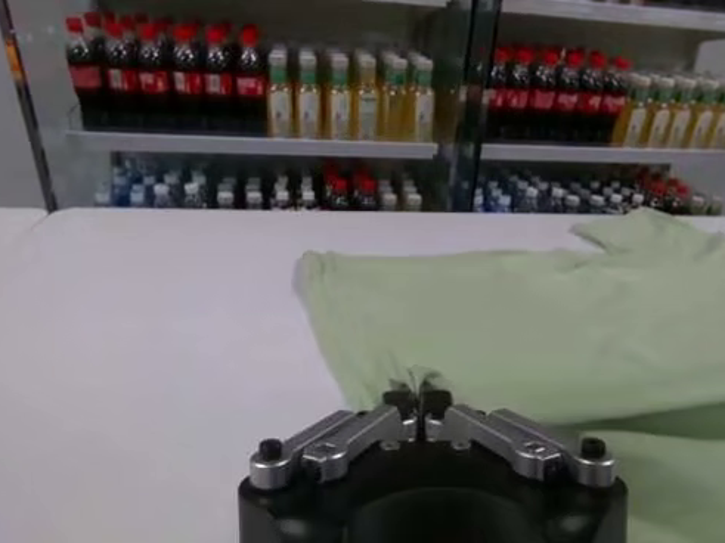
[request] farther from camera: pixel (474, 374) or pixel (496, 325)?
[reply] pixel (496, 325)
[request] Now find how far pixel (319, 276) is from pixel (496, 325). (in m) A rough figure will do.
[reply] 0.17 m
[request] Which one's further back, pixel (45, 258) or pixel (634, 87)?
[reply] pixel (634, 87)
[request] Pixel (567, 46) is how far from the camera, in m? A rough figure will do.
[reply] 1.54 m
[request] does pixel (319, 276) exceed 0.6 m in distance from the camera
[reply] no
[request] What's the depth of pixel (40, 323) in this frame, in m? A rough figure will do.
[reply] 0.38 m
